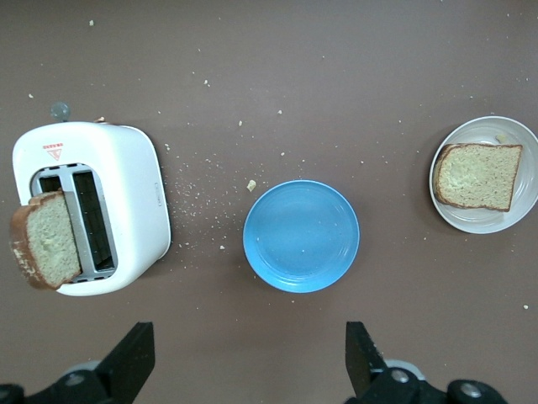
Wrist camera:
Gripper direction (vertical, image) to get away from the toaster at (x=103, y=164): down.
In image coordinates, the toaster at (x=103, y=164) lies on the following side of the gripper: left.
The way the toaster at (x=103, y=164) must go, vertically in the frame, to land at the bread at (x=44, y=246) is down.
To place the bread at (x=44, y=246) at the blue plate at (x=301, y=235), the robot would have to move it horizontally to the right in the image.
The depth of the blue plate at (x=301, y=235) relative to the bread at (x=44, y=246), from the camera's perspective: farther.
